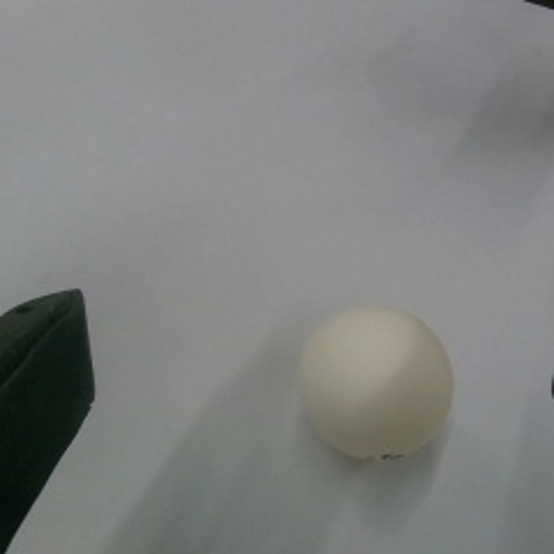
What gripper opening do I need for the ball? approx. 39 millimetres
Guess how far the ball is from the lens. approx. 120 millimetres
